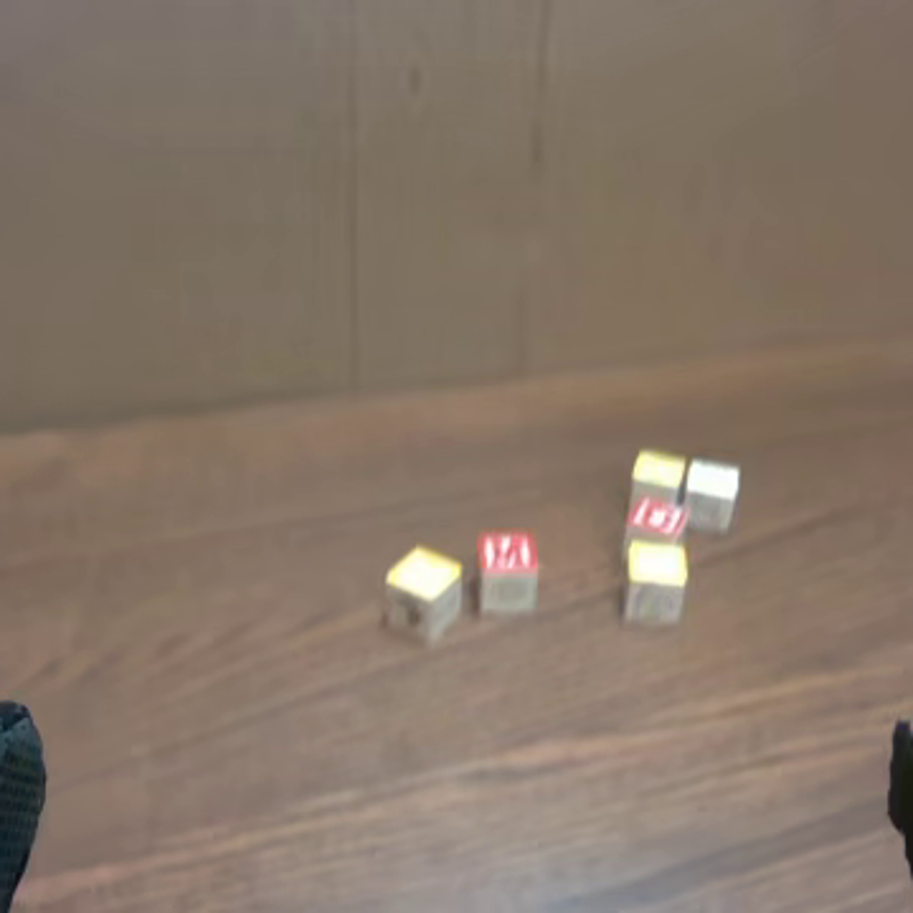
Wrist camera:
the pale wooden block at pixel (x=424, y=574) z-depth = 43.5 cm
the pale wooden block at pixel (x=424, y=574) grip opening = 3.7 cm
